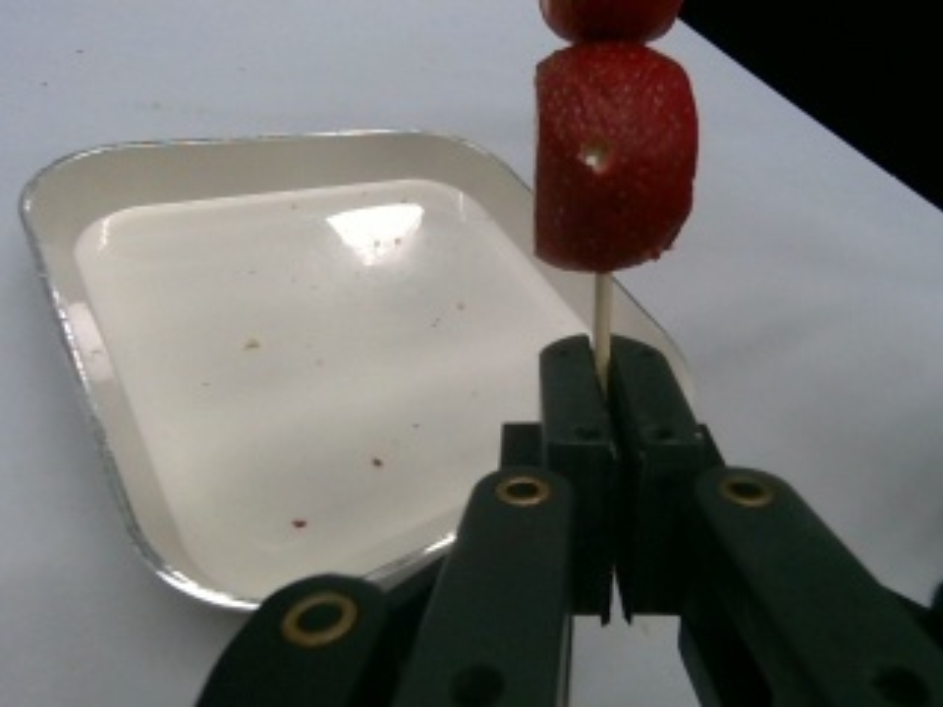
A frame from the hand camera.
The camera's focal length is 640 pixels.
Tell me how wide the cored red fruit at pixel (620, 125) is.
21 mm.
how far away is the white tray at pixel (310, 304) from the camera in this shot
187 mm.
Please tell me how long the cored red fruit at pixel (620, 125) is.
29 mm.
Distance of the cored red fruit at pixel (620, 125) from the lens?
80 mm.
